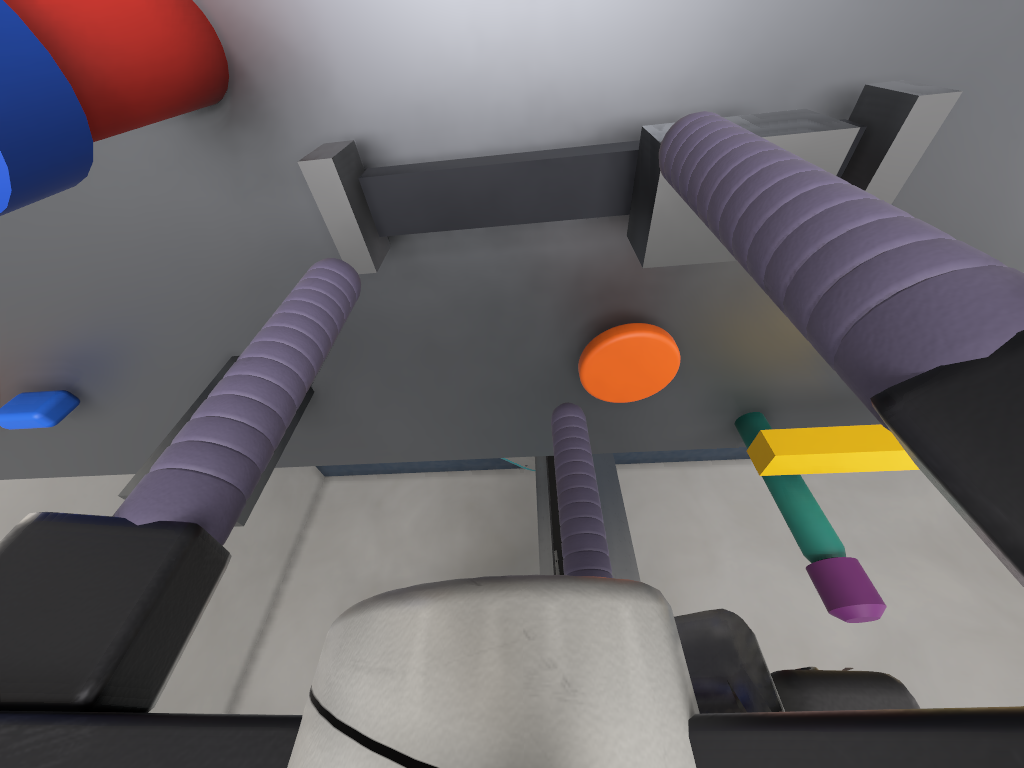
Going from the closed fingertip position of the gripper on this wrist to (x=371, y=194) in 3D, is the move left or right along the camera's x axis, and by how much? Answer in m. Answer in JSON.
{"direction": "left", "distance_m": 0.078}

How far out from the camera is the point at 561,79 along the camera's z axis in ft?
0.589

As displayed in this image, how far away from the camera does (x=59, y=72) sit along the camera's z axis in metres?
0.103

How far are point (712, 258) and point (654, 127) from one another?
63 millimetres

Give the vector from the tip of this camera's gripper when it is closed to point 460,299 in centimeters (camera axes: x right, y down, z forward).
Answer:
(-4.4, -3.2, 13.4)

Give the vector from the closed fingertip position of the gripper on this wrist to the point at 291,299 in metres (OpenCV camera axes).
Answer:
(-0.068, 0.008, -0.034)

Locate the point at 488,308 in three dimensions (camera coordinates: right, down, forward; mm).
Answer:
(-18, -58, 277)

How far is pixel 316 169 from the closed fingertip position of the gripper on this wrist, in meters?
0.118

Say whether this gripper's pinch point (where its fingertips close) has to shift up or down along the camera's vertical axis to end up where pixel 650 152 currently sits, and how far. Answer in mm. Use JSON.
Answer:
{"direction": "up", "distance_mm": 66}

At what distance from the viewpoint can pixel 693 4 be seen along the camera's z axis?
0.161 metres

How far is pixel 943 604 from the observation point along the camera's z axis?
1.335 m

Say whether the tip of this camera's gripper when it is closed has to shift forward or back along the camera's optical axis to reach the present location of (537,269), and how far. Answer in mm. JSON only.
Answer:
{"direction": "forward", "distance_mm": 116}

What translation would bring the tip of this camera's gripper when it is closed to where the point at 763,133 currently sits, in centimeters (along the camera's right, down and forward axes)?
(9.1, -6.4, 0.1)

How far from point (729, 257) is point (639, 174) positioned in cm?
5.7

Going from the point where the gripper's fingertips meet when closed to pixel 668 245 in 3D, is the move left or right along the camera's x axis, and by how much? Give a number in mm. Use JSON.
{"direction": "right", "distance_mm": 67}

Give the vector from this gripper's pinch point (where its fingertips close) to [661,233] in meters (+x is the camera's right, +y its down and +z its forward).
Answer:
(0.062, -0.035, 0.024)

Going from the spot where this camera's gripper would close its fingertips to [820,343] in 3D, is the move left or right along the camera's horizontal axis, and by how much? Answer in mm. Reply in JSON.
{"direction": "right", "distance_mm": 34}

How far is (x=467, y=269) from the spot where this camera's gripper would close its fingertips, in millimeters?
131

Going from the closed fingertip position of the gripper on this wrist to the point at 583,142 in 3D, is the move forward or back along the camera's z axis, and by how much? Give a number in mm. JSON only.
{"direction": "forward", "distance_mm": 61}

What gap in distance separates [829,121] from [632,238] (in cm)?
8.2
